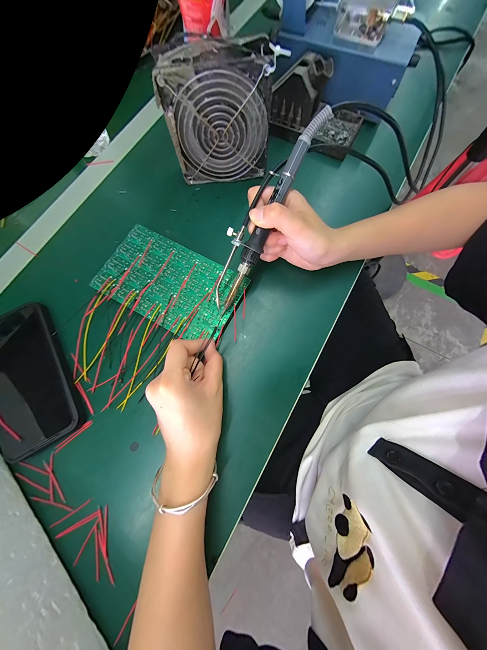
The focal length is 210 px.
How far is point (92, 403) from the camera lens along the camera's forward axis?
24.0cm

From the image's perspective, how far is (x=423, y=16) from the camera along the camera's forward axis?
0.49m

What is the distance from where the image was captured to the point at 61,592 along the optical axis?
18.8 cm

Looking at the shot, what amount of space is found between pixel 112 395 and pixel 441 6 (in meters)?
0.99

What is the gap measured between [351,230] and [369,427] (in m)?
0.21

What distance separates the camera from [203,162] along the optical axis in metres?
0.28

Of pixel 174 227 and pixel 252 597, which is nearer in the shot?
pixel 174 227

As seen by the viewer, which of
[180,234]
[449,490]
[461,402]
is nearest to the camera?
[449,490]

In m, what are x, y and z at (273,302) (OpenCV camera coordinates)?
(0.038, -0.029, 0.267)

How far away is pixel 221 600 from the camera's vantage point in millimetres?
765

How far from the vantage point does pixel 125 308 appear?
0.25 meters

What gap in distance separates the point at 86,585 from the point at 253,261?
1.161ft

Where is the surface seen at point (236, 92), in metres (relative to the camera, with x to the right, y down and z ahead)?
(-0.007, -0.242, 0.218)

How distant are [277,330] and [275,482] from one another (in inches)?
10.94

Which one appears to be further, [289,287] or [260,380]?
[289,287]

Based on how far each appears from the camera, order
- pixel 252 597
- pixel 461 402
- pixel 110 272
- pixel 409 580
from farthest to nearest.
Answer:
pixel 252 597, pixel 110 272, pixel 461 402, pixel 409 580

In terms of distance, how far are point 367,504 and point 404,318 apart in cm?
110.2

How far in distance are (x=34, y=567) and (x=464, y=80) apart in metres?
3.00

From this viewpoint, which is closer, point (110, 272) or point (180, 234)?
point (110, 272)

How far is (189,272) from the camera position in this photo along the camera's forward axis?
26.4cm

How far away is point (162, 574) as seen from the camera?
0.532ft

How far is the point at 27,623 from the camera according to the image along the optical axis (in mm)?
160

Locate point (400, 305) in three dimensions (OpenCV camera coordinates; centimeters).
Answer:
(78.0, -9.9, 104.6)
